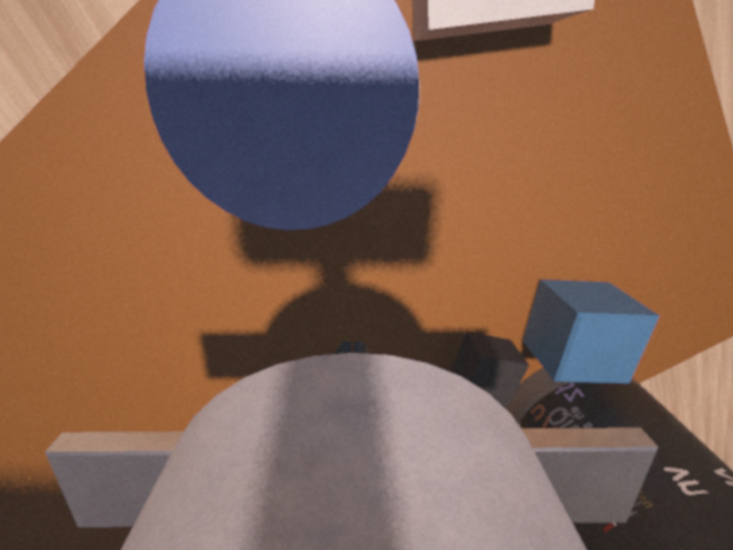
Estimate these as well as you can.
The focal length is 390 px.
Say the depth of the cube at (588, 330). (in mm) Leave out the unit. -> 147
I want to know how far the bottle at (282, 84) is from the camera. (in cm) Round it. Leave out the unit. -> 4
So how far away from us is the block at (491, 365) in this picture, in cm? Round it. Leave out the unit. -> 17
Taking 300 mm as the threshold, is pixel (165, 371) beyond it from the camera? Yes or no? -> No
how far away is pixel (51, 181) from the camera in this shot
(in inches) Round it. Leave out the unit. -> 6
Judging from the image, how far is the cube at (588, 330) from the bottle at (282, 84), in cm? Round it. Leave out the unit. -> 15
